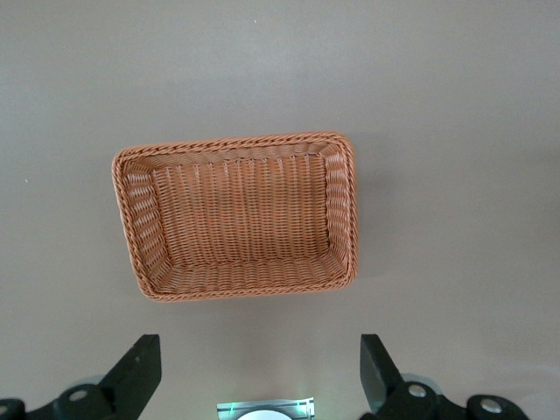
sensor-to-brown basket distance:
554mm
the brown basket measured length:
338mm
breadth of the brown basket:
239mm
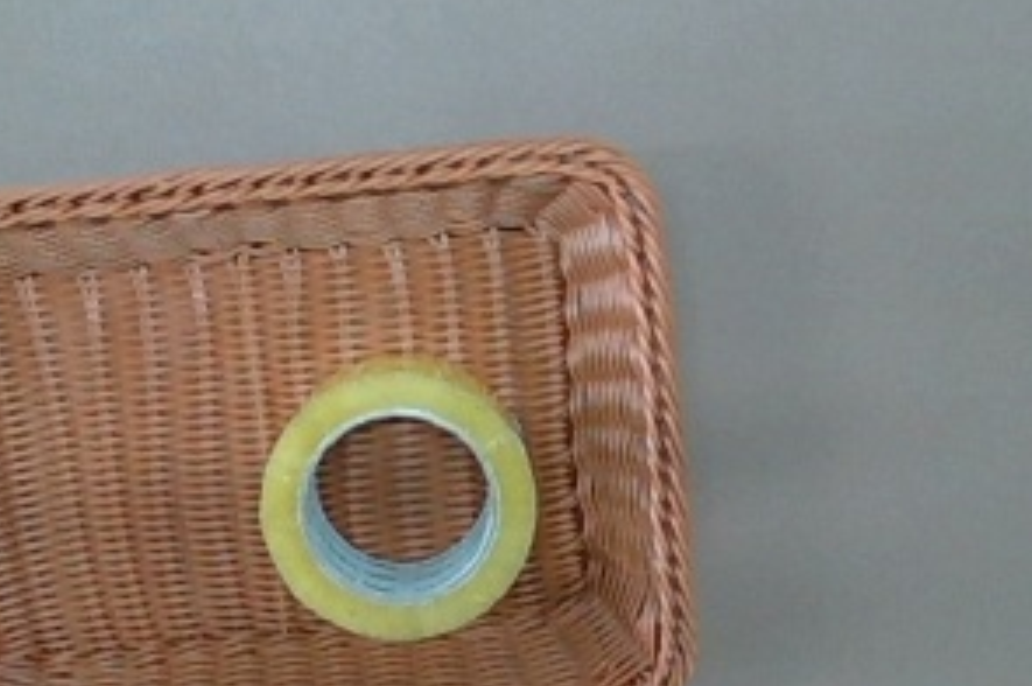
sensor-to-brown basket distance:
591mm
breadth of the tape:
112mm
